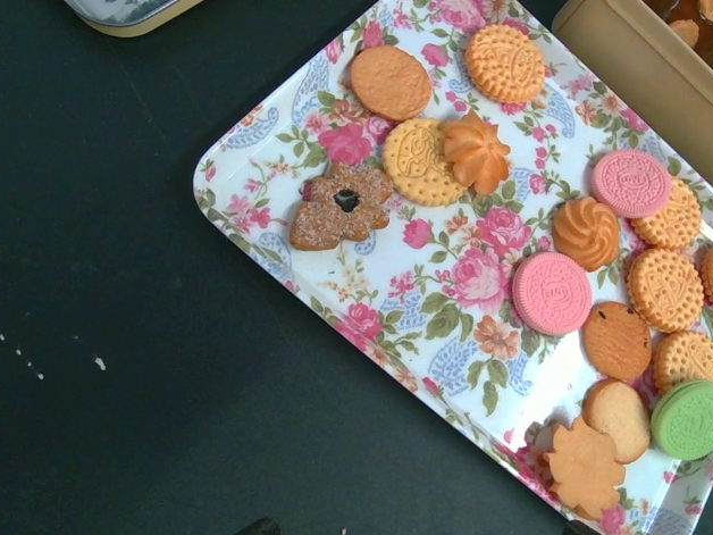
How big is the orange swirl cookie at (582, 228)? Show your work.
True size ≈ 4.1 cm
Edge pixels: (556, 211), (618, 252)
Apparent size = sqrt((618 - 556)^2 + (252 - 211)^2) = 74 px
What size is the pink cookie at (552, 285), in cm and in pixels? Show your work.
True size ≈ 4.3 cm
Edge pixels: (552, 252), (552, 334)
Apparent size = 334 - 252 = 82 px
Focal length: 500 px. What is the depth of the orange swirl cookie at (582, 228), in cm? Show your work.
Distance = focal length * true size / apparent size = 500 * 4.1 / 74 = 27.7 cm
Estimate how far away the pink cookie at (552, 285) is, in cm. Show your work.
Distance = focal length * true size / apparent size = 500 * 4.3 / 82 = 26.2 cm
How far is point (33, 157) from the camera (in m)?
0.208
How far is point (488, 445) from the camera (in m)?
0.228
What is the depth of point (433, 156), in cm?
25.4
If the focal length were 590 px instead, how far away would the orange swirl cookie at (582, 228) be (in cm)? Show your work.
Distance = focal length * true size / apparent size = 590 * 4.1 / 74 = 32.7 cm
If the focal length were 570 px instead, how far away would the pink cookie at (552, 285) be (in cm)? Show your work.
Distance = focal length * true size / apparent size = 570 * 4.3 / 82 = 29.9 cm
